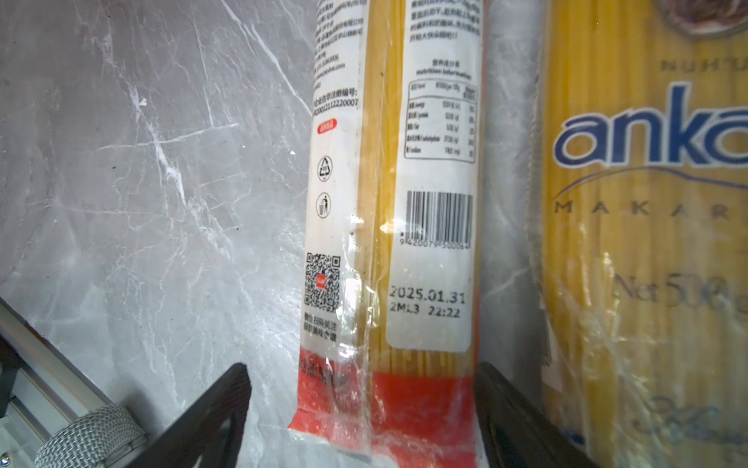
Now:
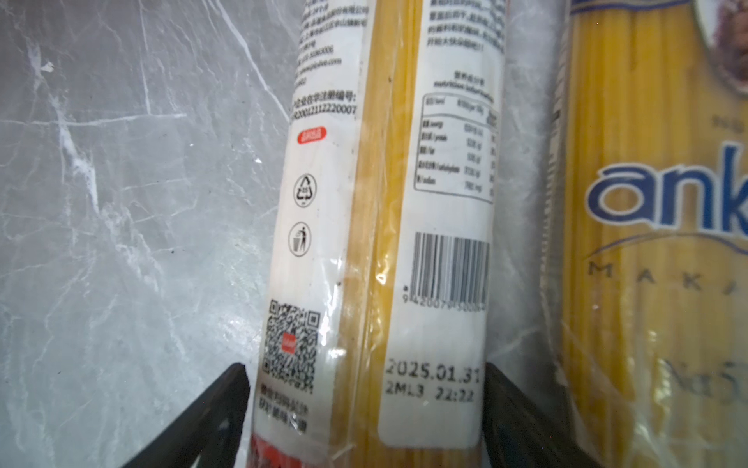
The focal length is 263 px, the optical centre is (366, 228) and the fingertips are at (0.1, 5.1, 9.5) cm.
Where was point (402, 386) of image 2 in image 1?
[402, 306]
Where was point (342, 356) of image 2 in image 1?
[357, 285]
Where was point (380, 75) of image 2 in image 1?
[374, 71]
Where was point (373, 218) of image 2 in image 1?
[375, 184]
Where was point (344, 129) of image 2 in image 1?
[349, 118]
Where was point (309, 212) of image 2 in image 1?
[329, 184]
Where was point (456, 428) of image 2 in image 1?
[447, 336]
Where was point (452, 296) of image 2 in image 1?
[438, 237]
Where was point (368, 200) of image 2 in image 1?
[370, 170]
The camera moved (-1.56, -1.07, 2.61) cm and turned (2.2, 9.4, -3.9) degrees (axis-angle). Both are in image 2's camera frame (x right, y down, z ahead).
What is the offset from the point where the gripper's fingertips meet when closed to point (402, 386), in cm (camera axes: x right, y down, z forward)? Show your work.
Match in image 1: (402, 306)
Lens distortion: small
Without the rotation = (402, 306) rotated by (-2.2, -9.4, 3.9) degrees = (353, 317)
Shift in y = 317 - 386 = -69 px
Pixels from centre = 317 - 228 = 89 px
Depth = (focal length · move down - pixels from centre · move ahead) / shift = (263 · (-1.07) - 89 · 2.61) / (-69) = (-281.41 - 232.29) / (-69) = -513.7 / (-69) = 7.4 cm
Right of the camera ≈ 1.0 cm
Down from the camera ≈ 4.2 cm
Offset = (right, down, depth) - fingertips = (1.0, 4.2, 7.4) - (0.1, 5.1, 9.5) = (0.9, -0.9, -2.1) cm
Is that point where the fingertips would close? maybe
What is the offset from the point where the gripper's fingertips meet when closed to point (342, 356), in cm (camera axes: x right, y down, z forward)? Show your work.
Match in image 1: (357, 285)
Lens distortion: small
Without the rotation = (357, 285) rotated by (-2.2, -9.4, 3.9) degrees = (309, 295)
Shift in y = 295 - 356 = -61 px
Pixels from centre = 295 - 228 = 67 px
Depth = (focal length · move down - pixels from centre · move ahead) / shift = (263 · (-1.07) - 67 · 2.61) / (-61) = (-281.41 - 174.87) / (-61) = -456.28 / (-61) = 7.5 cm
Right of the camera ≈ -0.7 cm
Down from the camera ≈ 3.4 cm
Offset = (right, down, depth) - fingertips = (-0.7, 3.4, 7.5) - (0.1, 5.1, 9.5) = (-0.8, -1.7, -2.0) cm
Is that point where the fingertips would close? no
